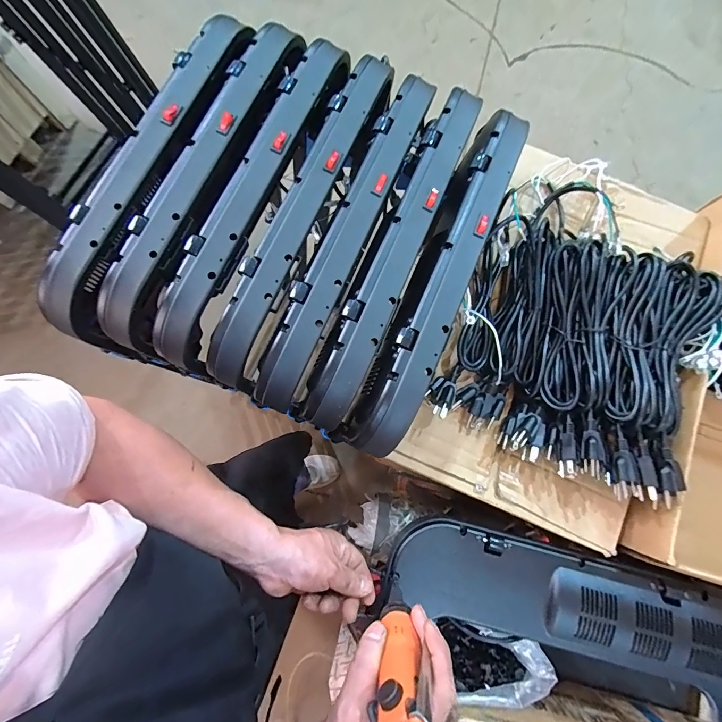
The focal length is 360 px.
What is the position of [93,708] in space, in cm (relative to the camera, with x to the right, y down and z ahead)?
(-14.8, 19.3, 20.1)

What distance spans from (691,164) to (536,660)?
2.323m

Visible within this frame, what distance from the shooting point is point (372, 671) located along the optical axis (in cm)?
31.1

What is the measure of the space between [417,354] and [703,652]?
525 mm

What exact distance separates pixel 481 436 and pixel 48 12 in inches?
76.76

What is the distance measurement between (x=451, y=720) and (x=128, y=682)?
0.472 meters

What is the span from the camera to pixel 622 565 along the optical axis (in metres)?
0.486

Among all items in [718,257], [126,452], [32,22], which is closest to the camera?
[126,452]

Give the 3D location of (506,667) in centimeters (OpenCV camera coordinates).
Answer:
(21.4, 45.0, 53.1)

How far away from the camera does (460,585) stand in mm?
480

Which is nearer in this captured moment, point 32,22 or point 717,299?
point 717,299

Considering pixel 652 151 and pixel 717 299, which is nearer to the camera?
pixel 717 299

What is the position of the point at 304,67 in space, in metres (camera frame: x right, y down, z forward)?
(-0.069, -0.362, 0.446)

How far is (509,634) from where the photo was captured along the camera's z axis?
0.472 meters

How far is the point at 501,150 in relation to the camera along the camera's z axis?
42.8 centimetres

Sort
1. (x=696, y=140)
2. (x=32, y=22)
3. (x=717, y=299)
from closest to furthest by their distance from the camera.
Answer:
(x=717, y=299), (x=32, y=22), (x=696, y=140)

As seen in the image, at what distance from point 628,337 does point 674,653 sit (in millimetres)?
396

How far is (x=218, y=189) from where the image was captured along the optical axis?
0.418m

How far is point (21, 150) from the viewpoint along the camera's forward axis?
1.526m

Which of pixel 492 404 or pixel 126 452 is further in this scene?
pixel 492 404

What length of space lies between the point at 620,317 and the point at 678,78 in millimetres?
2030

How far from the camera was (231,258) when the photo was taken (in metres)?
0.410

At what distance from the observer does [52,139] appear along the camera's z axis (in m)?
1.583
